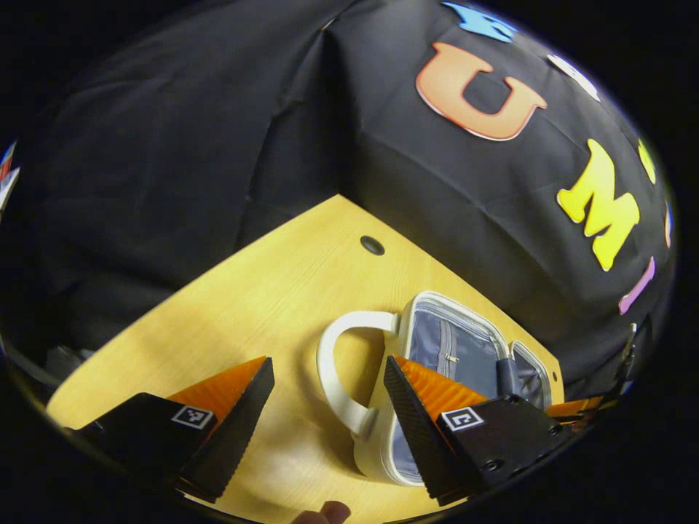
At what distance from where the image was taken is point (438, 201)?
425 millimetres

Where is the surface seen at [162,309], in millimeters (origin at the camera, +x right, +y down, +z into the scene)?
(-170, 50, 156)

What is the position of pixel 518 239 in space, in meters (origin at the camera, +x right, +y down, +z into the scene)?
(0.364, -0.055, 0.396)

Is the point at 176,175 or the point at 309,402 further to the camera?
the point at 176,175

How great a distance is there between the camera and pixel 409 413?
8.3 centimetres

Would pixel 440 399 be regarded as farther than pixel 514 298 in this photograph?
No

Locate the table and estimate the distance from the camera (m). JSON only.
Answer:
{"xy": [250, 306], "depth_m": 0.212}

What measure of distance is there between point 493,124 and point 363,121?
0.845ft

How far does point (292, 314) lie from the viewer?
23.1 cm

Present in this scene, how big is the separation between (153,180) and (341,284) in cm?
39.0

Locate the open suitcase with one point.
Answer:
[454,343]

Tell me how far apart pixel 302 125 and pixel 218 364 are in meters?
0.462

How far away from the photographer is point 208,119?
0.872 feet

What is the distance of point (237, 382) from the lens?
94 millimetres

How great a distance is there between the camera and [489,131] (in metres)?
0.308

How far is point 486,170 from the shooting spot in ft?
1.169

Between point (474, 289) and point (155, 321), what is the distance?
60.3cm

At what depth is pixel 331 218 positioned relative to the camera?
405 mm

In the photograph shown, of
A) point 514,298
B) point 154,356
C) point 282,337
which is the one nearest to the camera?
point 154,356
